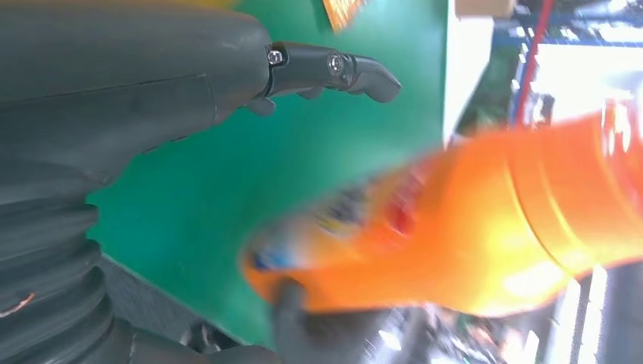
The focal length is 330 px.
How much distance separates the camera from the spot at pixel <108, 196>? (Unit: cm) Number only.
24
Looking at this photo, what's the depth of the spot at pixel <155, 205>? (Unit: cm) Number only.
27
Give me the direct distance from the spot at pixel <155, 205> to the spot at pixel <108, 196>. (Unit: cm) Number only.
4
